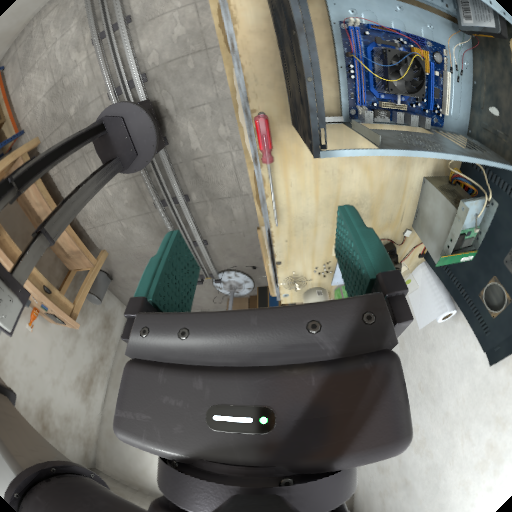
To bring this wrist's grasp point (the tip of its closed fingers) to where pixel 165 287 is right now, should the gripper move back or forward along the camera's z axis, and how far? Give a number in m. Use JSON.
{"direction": "back", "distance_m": 0.030}

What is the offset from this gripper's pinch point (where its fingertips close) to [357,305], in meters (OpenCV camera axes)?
(0.030, 0.026, -0.070)

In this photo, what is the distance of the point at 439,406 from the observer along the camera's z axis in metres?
0.420

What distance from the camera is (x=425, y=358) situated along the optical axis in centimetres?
58.7

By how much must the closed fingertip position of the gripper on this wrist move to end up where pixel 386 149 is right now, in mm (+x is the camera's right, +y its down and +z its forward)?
(135, -102, 42)

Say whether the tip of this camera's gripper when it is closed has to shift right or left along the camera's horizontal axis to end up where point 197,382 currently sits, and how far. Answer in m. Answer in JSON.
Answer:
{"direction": "left", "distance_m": 0.020}

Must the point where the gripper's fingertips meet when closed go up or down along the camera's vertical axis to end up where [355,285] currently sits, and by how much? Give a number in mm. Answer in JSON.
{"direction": "down", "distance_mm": 24}

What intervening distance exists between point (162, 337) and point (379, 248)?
95 millimetres

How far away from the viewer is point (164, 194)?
137.3cm

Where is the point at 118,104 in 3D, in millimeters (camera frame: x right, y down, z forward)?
(-697, -768, 714)

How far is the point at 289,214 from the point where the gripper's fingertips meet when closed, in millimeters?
337

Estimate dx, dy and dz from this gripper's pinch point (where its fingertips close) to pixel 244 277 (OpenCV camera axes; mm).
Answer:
(-114, 218, 1905)

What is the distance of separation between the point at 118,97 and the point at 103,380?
9.937ft

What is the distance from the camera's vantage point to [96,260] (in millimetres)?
1710

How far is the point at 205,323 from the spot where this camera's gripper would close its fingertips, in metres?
0.074

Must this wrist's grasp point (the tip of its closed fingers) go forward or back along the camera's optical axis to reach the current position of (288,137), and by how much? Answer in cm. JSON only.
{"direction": "forward", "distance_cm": 19.6}

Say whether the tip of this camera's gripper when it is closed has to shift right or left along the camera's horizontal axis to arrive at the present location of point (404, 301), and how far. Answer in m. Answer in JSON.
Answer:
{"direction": "right", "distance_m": 0.053}

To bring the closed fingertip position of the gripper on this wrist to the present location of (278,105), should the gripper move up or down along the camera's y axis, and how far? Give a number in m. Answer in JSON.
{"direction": "up", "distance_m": 0.237}

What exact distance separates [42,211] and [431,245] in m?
2.424

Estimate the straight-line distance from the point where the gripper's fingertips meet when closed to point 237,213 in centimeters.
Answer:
144.1
